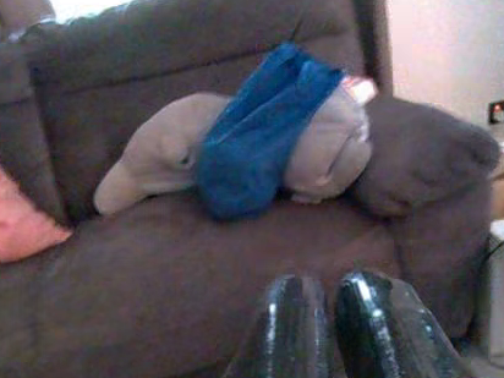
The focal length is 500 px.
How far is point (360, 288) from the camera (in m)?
0.086
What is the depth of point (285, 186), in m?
1.039
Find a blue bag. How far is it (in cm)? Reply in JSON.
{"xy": [250, 143], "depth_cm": 96.0}
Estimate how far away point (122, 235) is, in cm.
104.0
